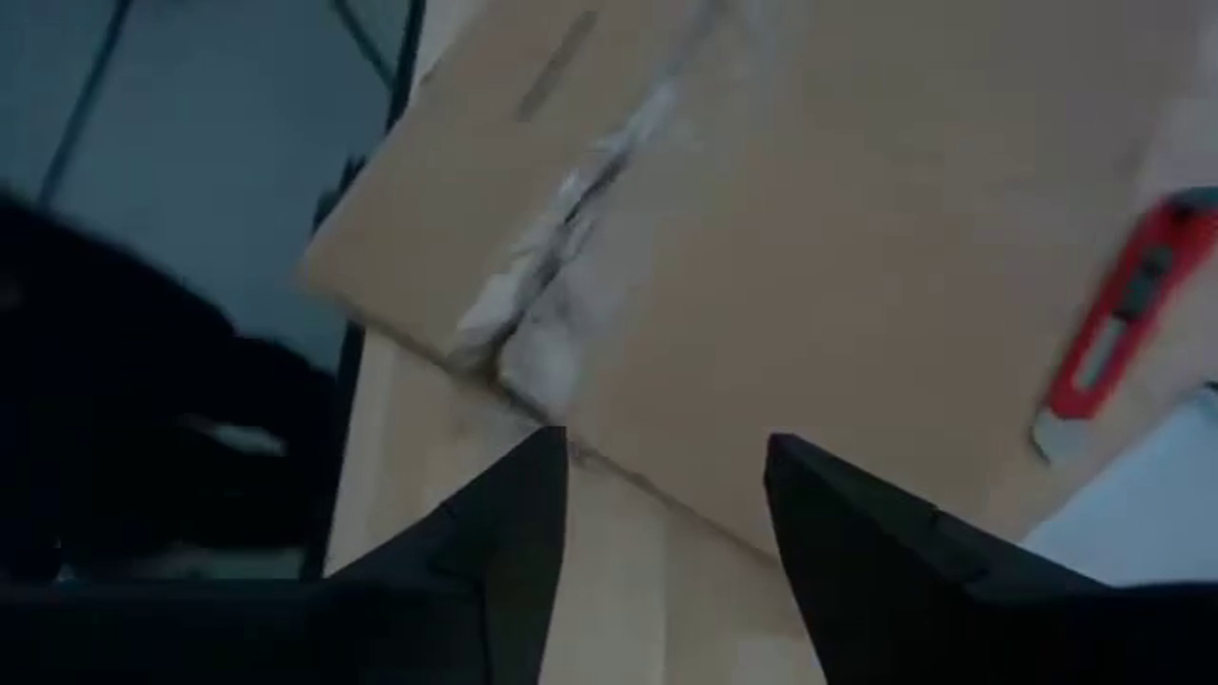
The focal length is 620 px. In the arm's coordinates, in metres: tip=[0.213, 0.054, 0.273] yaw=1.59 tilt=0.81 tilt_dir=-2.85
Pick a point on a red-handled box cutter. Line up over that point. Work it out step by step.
Red-handled box cutter: pixel (1169, 246)
Spot straight below the gripper: (766, 566)
Offset right in the picture ≈ 0.241 m
Offset up in the picture ≈ 0.164 m
Picture right, in the arm's axes = (cos(yaw), sin(yaw)) = (cos(1.59), sin(1.59)) = (-0.019, 1.000)
Picture up, in the arm's axes = (-sin(yaw), cos(yaw)) = (-1.000, -0.019)
Move = offset right × picture right + offset up × picture up = 0.241 × (-0.019, 1.000) + 0.164 × (-1.000, -0.019) = (-0.169, 0.238) m
Target = tip + move = (0.213, 0.054) + (-0.169, 0.238) = (0.044, 0.292) m
Distance to move = √((-0.169)² + 0.238²) = 0.292 m
Lined up already (within 0.02 m)? 0.292 ≥ 0.02, so no
